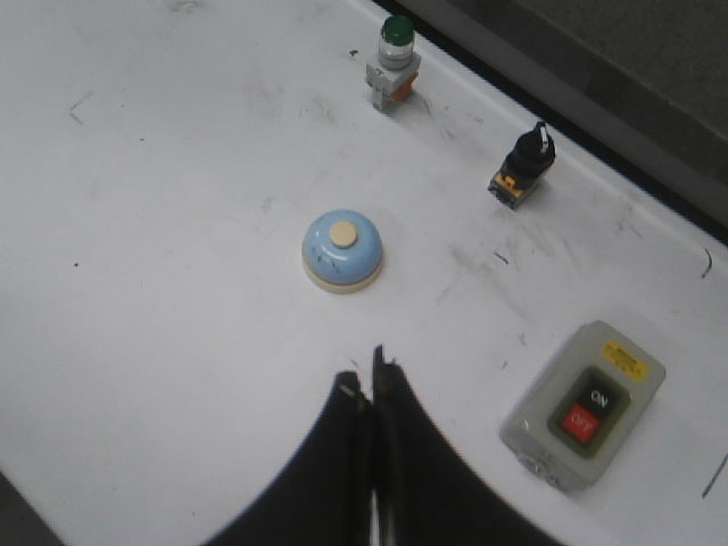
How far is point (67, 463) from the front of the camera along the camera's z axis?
36.1 cm

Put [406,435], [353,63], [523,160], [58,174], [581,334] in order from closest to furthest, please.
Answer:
[406,435] → [581,334] → [523,160] → [58,174] → [353,63]

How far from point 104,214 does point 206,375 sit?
6.03 inches

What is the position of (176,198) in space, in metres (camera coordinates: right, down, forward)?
(-0.145, -0.048, 0.443)

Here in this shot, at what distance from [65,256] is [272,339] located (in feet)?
0.548

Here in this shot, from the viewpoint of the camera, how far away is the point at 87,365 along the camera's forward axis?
1.270 ft

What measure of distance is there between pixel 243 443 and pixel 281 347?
0.068m

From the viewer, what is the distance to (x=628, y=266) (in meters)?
0.441

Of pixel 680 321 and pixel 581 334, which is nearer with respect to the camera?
pixel 581 334

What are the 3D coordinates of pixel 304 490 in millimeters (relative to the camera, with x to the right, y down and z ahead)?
(-7, 30, 72)

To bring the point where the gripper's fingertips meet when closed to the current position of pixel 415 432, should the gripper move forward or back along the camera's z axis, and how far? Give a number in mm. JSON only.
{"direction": "back", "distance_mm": 30}

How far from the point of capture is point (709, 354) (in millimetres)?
416

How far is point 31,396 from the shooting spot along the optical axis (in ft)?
1.234

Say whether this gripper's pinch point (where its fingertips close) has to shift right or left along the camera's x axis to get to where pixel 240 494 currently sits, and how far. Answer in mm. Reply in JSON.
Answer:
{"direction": "left", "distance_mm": 80}

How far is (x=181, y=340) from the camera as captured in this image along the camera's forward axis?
39.8 cm

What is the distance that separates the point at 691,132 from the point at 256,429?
362 millimetres

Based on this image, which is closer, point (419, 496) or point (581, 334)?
point (419, 496)

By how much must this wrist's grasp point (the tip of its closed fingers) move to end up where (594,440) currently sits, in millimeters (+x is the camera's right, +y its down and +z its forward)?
(135, 75, 218)

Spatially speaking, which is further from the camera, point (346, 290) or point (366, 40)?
point (366, 40)

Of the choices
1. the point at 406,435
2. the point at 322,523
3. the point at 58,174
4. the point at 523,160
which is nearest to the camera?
the point at 322,523

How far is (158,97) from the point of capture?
0.480 meters

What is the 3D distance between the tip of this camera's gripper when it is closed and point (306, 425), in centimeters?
27.9

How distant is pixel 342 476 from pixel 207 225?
38.3cm

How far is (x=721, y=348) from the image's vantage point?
0.418 meters

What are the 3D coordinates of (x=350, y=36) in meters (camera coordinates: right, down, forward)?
(-0.009, -0.205, 0.519)

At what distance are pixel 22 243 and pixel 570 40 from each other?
0.429m

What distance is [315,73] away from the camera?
500 millimetres
